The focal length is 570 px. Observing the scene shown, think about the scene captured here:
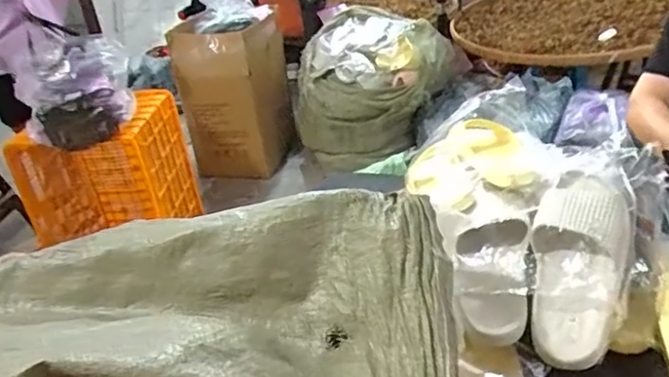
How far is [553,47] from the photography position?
7.323 feet

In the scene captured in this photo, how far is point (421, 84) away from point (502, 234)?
1405 millimetres

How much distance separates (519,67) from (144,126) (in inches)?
55.00

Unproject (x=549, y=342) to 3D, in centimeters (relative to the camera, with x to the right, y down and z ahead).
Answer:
(25.9, 18.5, 68.9)

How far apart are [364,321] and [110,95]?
128.9cm

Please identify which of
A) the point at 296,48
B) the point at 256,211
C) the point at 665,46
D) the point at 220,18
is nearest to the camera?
the point at 256,211

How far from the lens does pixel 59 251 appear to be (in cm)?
65.8

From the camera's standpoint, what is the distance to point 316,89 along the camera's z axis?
7.277ft

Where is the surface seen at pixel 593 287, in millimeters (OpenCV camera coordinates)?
(312, 119, 687)

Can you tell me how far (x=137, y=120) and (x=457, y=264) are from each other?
4.013 feet

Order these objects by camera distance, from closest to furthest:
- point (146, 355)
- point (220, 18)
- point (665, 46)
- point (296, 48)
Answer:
point (146, 355)
point (665, 46)
point (220, 18)
point (296, 48)

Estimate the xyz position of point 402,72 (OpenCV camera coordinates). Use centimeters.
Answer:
(25.7, -43.8, 213.8)

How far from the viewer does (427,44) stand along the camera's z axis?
82.68 inches

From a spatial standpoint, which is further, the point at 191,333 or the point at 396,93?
the point at 396,93

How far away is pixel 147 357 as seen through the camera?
469 mm

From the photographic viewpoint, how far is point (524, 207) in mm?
789

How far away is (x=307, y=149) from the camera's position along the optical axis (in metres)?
2.373

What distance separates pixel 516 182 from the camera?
2.627ft

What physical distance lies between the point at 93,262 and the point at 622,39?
2.155 meters

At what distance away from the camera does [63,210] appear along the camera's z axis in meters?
2.115

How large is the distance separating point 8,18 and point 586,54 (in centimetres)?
207.0

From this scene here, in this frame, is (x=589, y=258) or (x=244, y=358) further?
(x=589, y=258)

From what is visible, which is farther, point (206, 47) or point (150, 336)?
point (206, 47)
